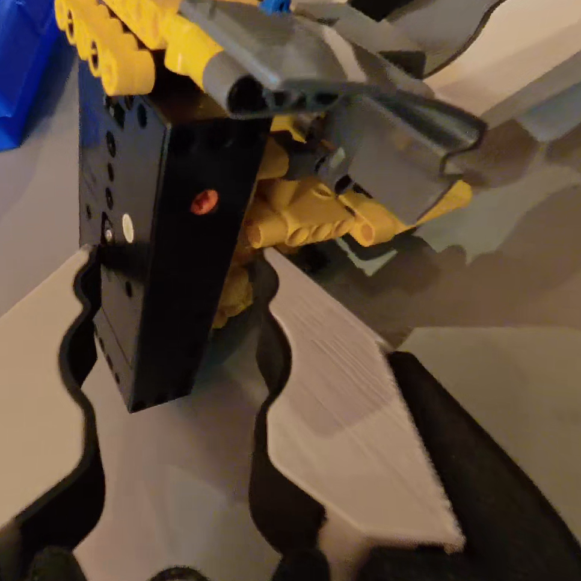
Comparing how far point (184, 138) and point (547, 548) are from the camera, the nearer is point (547, 548).
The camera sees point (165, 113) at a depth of 92 mm.
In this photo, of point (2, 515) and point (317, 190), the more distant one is point (317, 190).
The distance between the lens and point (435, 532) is 69 mm.
